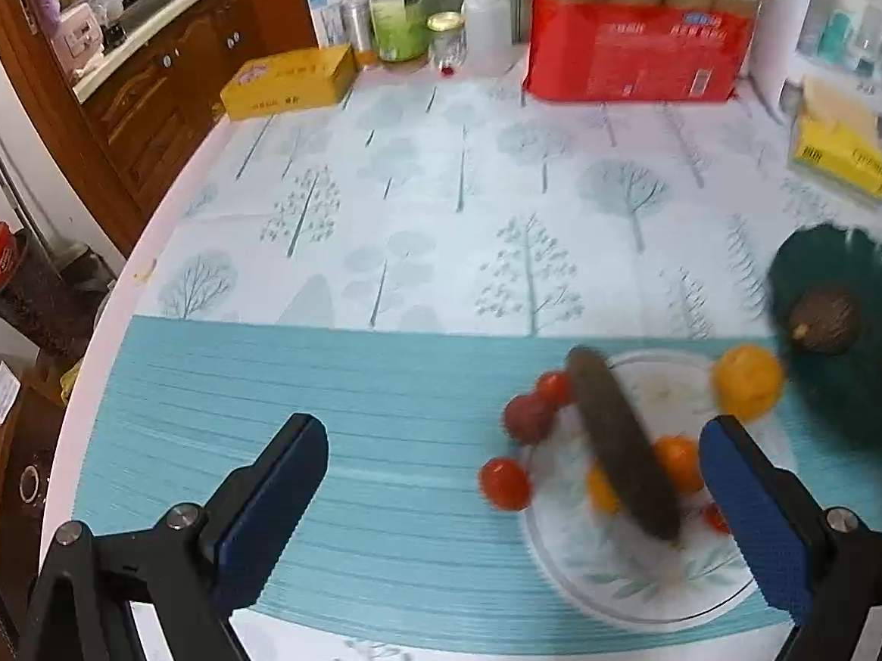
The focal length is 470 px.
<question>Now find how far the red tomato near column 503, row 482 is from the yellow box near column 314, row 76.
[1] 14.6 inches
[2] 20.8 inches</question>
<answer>2</answer>
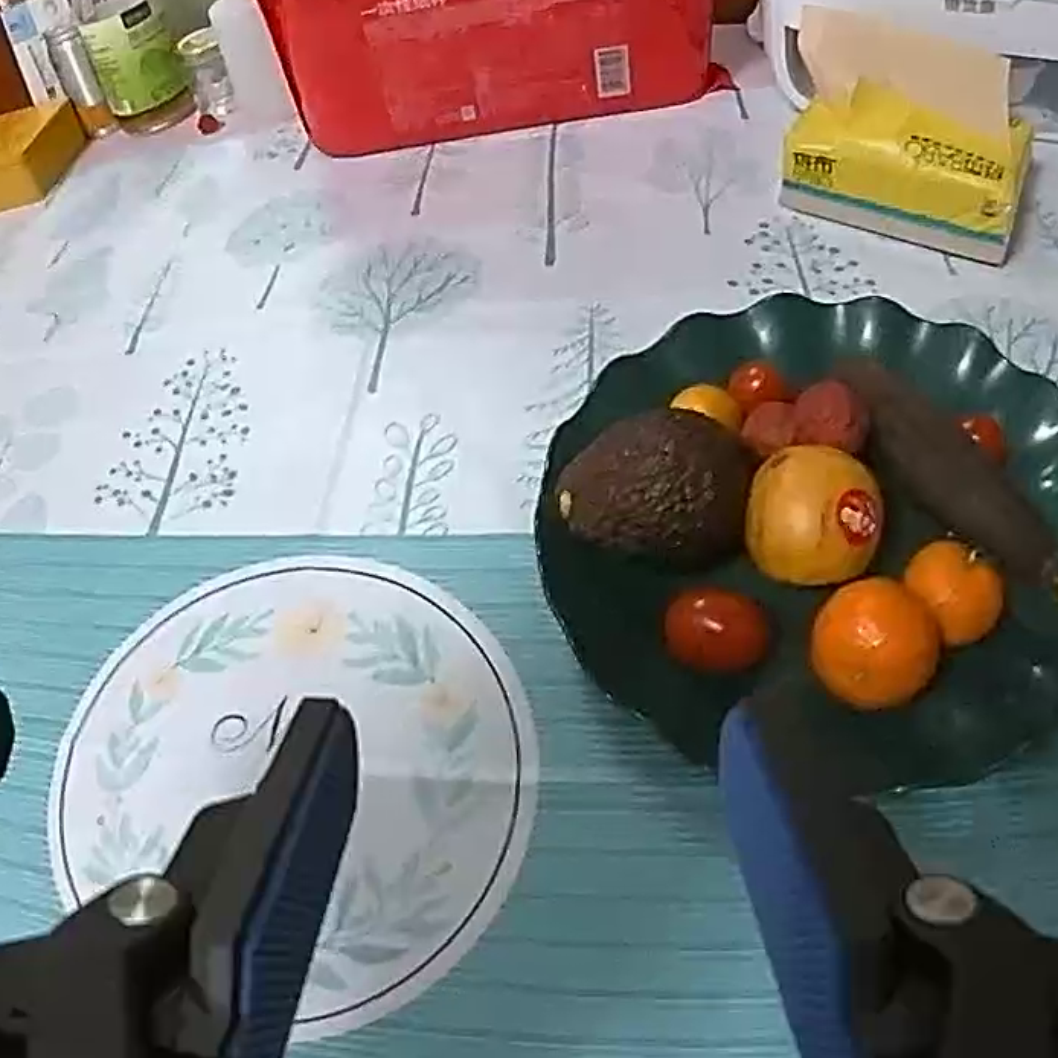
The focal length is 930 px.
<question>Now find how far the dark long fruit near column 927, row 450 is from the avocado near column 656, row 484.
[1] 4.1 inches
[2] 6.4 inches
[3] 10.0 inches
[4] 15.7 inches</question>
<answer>1</answer>
